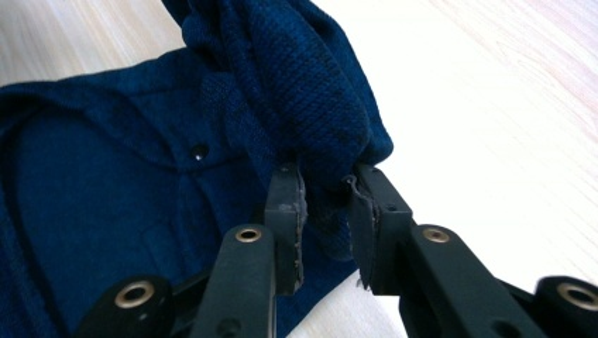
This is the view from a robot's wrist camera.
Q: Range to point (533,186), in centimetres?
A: Somewhere near 22.2 centimetres.
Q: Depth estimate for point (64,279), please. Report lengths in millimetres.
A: Depth: 166 millimetres.
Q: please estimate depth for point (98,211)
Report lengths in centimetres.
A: Roughly 18.6 centimetres from the viewpoint.
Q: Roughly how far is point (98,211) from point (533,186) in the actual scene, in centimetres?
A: It comes to 29.7 centimetres.
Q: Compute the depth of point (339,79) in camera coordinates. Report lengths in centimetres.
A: About 8.8 centimetres.
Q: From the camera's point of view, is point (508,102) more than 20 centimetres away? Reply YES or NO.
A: YES
